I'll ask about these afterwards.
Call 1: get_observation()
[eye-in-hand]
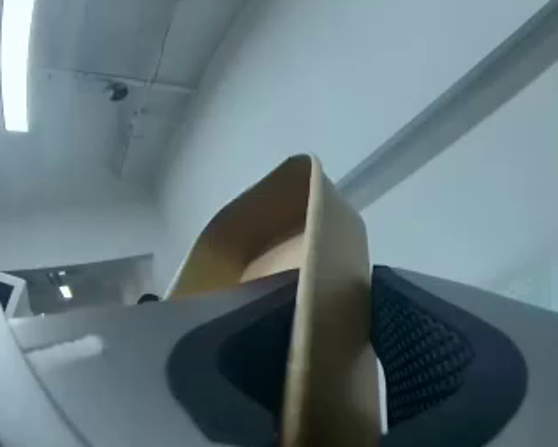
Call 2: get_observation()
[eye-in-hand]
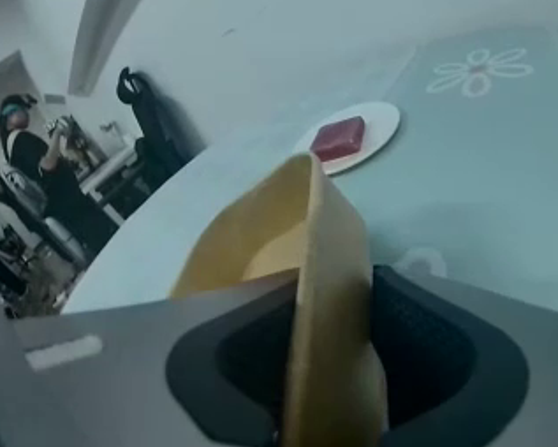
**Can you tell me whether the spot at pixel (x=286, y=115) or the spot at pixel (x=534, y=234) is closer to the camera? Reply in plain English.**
The spot at pixel (x=534, y=234) is in front.

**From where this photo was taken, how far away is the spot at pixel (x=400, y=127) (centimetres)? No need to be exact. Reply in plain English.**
The spot at pixel (x=400, y=127) sits about 28 centimetres away.

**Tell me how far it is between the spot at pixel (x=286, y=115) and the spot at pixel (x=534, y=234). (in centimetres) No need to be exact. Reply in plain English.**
~51 centimetres

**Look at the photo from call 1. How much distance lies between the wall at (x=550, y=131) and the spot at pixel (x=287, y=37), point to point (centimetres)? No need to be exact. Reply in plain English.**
~148 centimetres

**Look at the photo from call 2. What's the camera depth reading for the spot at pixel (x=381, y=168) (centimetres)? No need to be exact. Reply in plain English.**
Around 25 centimetres.

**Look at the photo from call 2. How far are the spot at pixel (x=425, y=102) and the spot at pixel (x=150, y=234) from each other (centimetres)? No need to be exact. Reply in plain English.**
Straight line: 50 centimetres.

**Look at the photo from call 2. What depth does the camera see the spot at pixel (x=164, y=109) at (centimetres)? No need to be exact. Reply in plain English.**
About 144 centimetres.

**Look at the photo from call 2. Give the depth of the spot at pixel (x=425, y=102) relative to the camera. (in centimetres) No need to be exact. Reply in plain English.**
28 centimetres.

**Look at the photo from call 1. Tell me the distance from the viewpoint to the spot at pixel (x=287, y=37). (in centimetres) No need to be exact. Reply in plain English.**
Its depth is about 136 centimetres.

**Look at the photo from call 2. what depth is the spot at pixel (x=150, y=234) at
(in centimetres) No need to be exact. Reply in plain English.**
About 49 centimetres.

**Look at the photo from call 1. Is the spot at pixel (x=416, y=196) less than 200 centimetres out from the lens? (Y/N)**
Y

